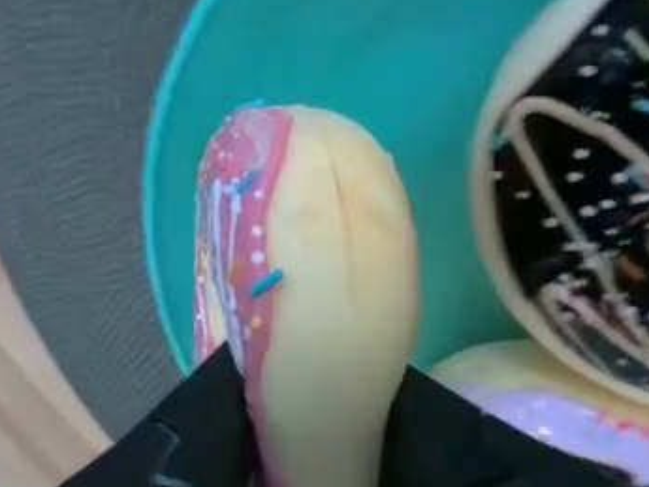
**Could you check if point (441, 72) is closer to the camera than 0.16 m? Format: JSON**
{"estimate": true}

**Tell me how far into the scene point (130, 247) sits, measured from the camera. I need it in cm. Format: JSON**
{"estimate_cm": 19.9}

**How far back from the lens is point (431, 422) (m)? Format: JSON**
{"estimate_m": 0.077}

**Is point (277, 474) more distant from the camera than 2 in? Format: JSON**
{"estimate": true}

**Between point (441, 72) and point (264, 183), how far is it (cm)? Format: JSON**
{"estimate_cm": 6.1}

